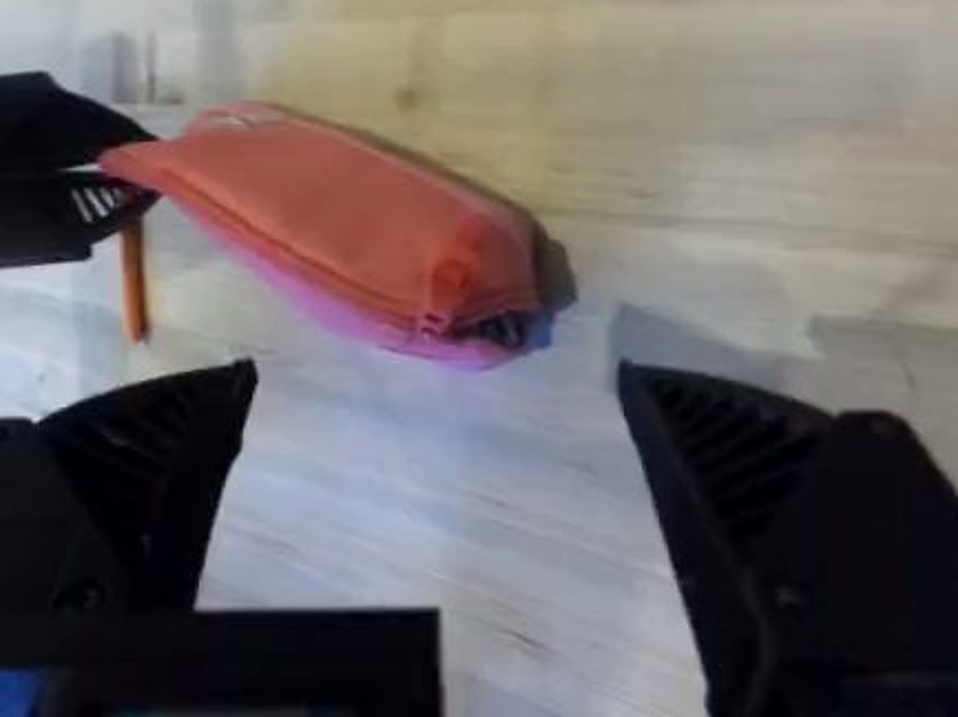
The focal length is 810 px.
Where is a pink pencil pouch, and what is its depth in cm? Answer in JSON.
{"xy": [388, 248], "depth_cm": 32.3}
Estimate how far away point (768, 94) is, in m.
0.31
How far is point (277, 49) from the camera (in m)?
0.45
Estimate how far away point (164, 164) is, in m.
0.36
